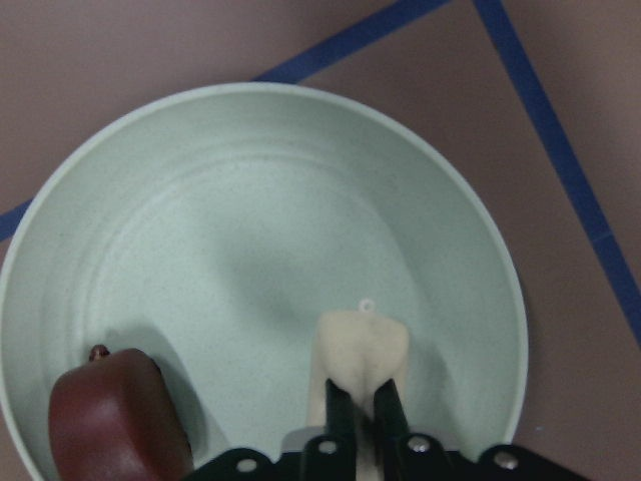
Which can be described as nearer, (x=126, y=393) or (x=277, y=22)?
(x=126, y=393)

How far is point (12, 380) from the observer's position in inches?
6.93

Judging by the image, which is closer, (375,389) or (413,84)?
(375,389)

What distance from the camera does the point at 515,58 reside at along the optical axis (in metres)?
0.185

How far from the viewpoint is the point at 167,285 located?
7.56 inches

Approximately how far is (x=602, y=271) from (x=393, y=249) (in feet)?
0.287

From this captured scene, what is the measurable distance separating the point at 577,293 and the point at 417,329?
6.8 centimetres

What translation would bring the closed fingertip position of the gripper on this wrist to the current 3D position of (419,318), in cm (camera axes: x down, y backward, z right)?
(-2.6, -3.0, 2.7)

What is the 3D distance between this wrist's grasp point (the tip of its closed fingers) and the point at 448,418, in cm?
4.9

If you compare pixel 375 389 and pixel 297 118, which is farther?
pixel 297 118

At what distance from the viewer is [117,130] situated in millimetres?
166

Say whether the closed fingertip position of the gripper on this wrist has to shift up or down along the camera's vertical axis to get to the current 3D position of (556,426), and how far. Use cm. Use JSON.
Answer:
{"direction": "down", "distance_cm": 2.1}

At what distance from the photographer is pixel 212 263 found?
0.191 metres

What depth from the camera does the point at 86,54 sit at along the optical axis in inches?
7.43

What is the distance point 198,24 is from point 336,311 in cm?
12.7

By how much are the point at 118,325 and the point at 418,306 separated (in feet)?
0.409

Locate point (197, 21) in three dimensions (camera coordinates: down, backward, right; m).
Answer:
(-0.088, -0.187, -0.051)

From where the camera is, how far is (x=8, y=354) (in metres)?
0.175

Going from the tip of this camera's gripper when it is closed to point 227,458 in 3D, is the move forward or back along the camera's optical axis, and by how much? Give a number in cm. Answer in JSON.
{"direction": "back", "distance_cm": 5.4}

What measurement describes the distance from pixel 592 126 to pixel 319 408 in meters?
0.154

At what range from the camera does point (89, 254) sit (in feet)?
0.611

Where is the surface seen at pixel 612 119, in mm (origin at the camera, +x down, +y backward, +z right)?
(-48, -187, 116)

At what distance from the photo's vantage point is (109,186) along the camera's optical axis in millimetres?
178

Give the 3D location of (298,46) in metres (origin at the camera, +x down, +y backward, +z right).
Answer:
(-0.078, -0.187, -0.010)

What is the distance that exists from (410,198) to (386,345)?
57 millimetres
